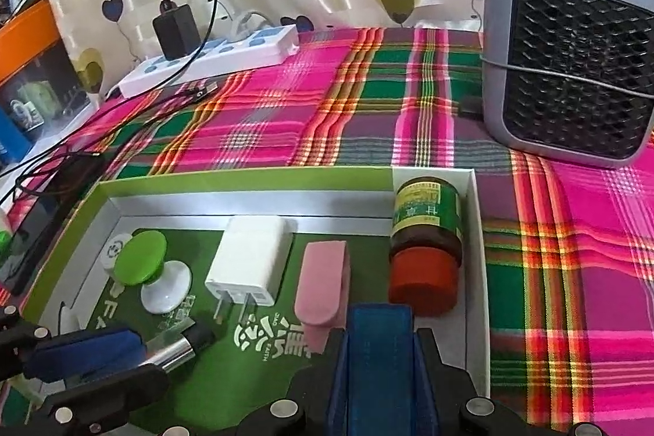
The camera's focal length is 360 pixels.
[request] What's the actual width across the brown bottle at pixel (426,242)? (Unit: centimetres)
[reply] 2.9 centimetres
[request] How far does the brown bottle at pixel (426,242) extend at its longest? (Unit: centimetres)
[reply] 6.1 centimetres
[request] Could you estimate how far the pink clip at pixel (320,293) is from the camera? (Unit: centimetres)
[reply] 13.5 centimetres
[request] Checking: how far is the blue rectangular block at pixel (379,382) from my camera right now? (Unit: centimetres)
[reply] 10.7 centimetres
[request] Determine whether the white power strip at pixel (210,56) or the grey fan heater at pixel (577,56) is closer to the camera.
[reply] The grey fan heater
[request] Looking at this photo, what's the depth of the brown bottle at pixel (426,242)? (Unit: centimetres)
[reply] 13.8 centimetres
